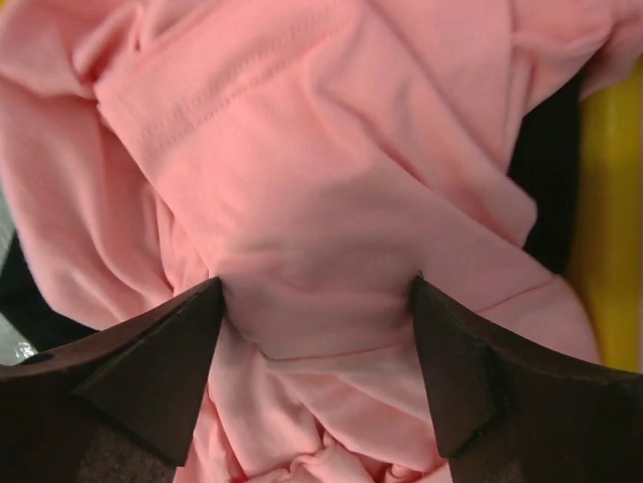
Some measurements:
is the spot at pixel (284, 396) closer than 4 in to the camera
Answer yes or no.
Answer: No.
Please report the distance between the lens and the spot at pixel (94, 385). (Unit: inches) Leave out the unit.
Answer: 2.8
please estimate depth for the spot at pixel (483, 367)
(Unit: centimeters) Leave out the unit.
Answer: 7.9
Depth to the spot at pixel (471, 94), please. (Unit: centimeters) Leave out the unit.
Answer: 13.2
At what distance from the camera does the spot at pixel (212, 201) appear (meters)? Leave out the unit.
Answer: 0.141
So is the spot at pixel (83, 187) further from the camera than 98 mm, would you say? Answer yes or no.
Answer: Yes.
